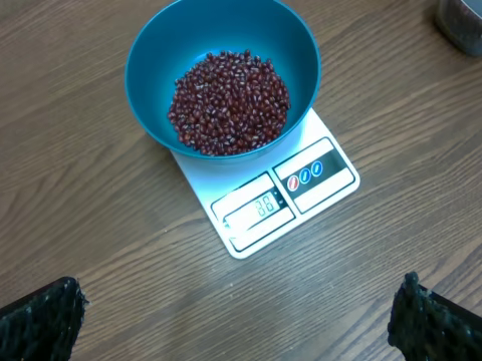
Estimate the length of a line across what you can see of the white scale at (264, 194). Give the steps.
True size ≈ 15.2 cm
Edges: (204, 209), (331, 135)
Size in the image = √((331 - 204)² + (209 - 135)²) = 147 px
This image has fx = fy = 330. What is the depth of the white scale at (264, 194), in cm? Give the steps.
Depth = focal length · true size / size in the image = 330 · 15.2 / 147 = 34.1 cm
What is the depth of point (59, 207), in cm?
35.6
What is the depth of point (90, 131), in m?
0.381
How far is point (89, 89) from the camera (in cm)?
39.9
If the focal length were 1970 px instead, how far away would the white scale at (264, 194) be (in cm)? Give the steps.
Depth = focal length · true size / size in the image = 1970 · 15.2 / 147 = 203.7 cm
